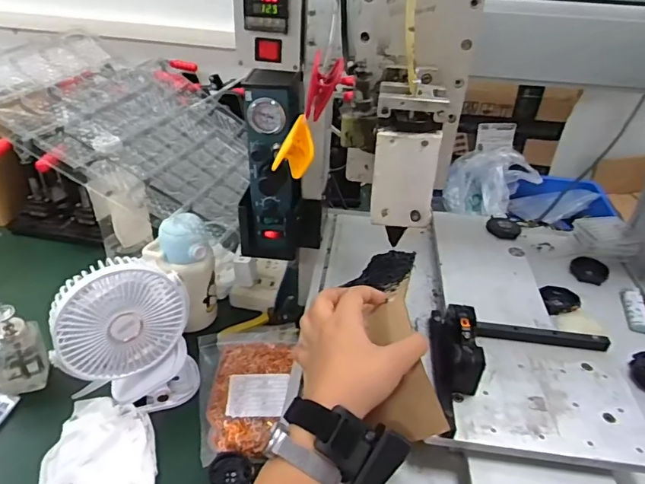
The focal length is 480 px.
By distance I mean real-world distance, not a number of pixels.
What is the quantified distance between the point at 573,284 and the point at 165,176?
23.63 inches

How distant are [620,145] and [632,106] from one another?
0.594 feet

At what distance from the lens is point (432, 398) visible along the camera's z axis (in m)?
0.390

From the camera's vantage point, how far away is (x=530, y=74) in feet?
3.058

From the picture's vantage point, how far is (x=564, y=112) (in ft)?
2.987

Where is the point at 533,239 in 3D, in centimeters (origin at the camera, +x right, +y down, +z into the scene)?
(31.8, -0.4, 72.7)

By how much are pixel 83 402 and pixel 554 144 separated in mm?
943

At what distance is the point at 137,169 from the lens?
70.6 centimetres

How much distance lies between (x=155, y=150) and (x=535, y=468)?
2.167 ft

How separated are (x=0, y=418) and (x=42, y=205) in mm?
454

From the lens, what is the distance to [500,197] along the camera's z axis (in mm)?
953

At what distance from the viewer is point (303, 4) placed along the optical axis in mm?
524

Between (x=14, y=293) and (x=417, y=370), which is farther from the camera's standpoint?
(x=14, y=293)

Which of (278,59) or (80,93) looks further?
(80,93)

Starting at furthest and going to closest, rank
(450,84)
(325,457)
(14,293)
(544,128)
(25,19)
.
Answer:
(25,19), (544,128), (14,293), (450,84), (325,457)

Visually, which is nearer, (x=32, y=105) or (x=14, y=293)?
(x=32, y=105)

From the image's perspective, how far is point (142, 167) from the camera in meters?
0.721

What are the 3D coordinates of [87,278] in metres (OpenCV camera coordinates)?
(-0.266, 0.042, 0.542)

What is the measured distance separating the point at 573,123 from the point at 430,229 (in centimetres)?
40.6

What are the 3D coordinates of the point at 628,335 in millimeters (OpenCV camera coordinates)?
(356, 109, 562)

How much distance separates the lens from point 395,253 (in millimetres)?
542

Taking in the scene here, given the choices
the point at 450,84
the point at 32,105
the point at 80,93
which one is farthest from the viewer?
the point at 80,93

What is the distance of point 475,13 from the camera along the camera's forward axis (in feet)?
1.421
